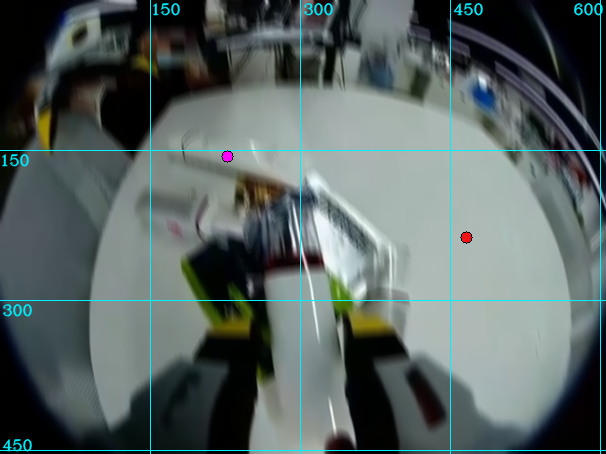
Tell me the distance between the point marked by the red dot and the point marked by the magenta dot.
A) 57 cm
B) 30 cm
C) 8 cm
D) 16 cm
B
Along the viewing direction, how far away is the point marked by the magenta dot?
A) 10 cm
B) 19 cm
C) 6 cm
B
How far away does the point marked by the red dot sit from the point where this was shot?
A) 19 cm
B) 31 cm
A
